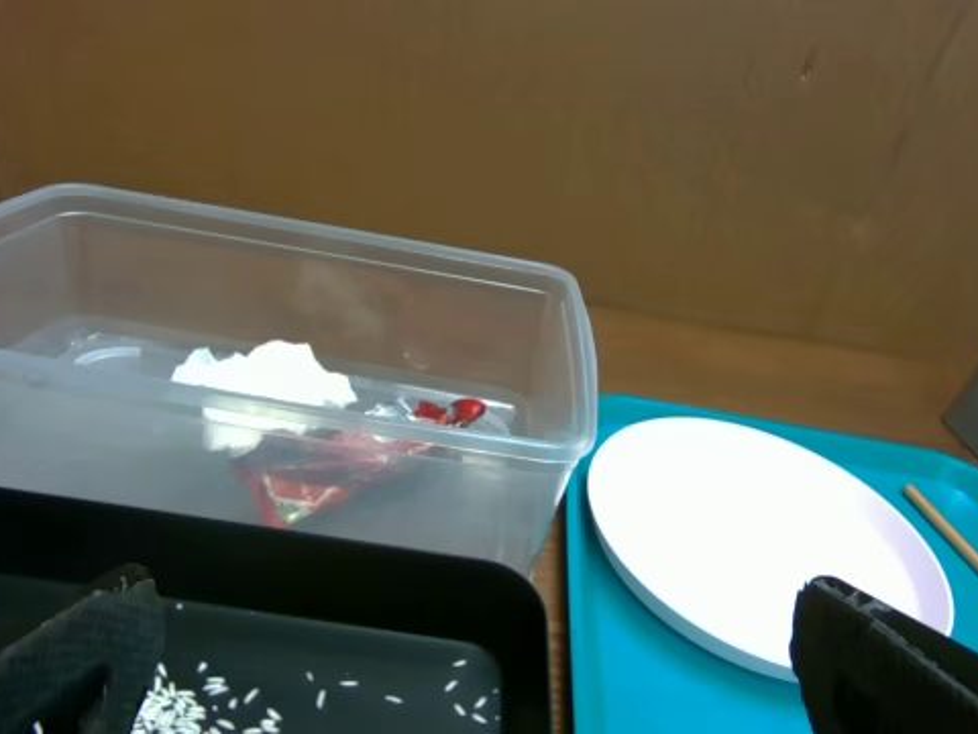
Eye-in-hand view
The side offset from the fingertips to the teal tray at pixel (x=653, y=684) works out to 2.9 inches right.
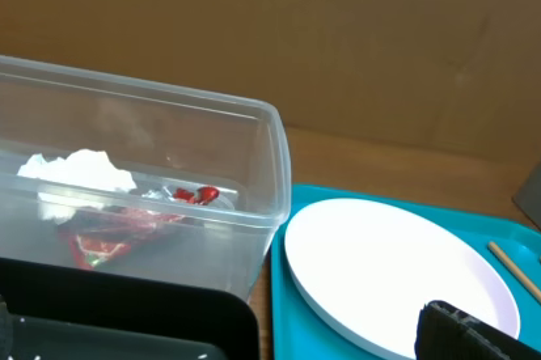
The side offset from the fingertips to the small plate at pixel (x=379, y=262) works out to 5.7 inches right.
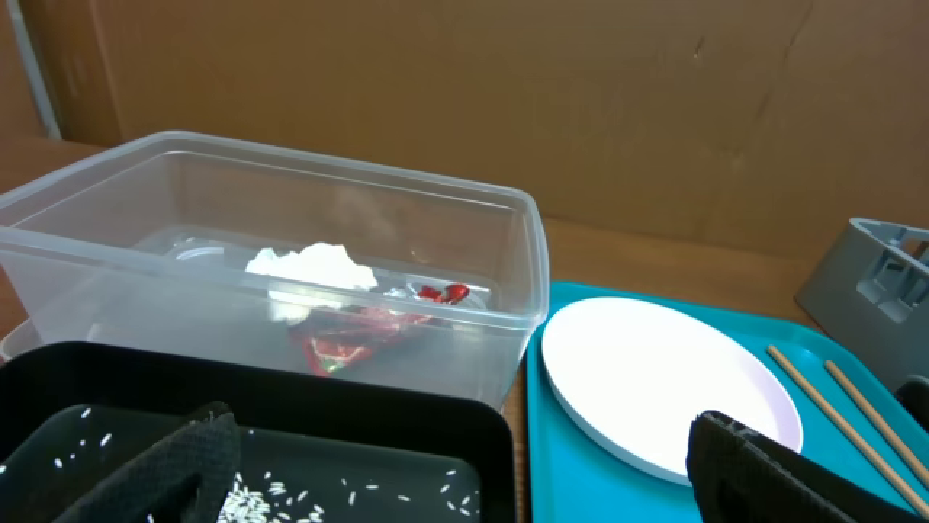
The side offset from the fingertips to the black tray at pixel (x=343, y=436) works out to 2.8 inches left.
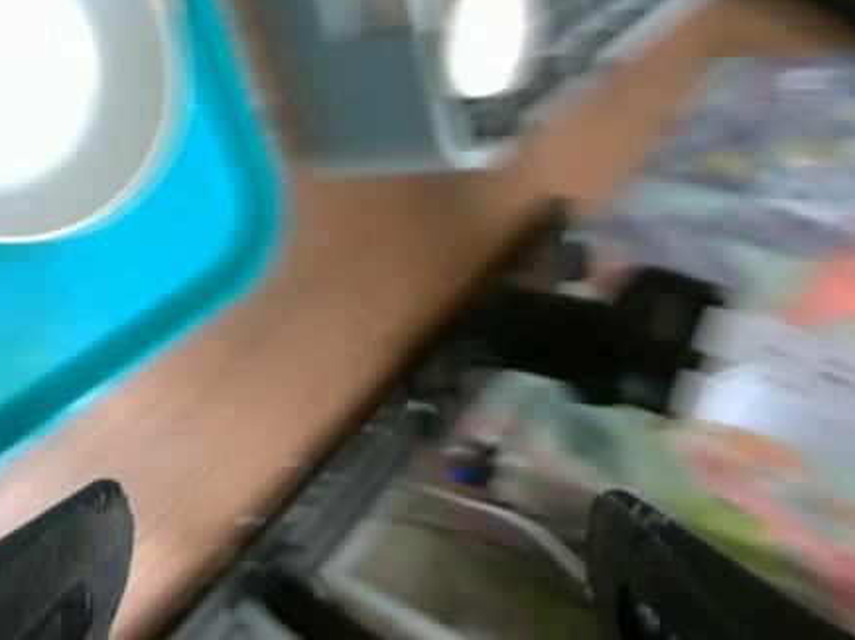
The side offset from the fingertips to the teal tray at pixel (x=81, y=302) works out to 4.7 inches left.
